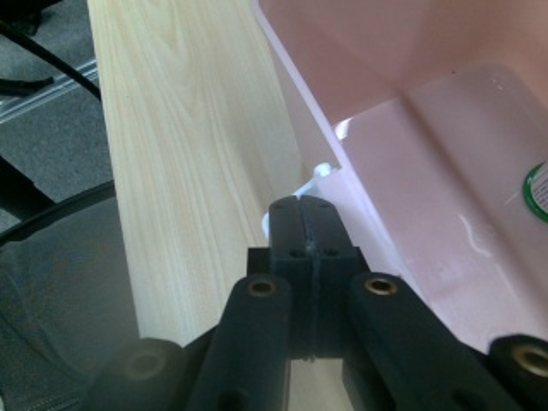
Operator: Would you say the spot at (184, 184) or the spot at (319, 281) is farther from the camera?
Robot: the spot at (184, 184)
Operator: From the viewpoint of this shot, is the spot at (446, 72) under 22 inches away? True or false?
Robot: true
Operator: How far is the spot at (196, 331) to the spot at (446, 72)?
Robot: ~9.1 inches
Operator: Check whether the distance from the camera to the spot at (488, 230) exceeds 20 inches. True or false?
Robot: false
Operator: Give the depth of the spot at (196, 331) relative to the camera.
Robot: ~8.8 inches
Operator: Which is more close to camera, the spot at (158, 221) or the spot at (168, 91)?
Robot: the spot at (158, 221)
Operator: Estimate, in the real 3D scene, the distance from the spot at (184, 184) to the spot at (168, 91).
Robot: ~3.4 inches
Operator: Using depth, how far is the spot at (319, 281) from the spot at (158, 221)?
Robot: ~7.8 inches
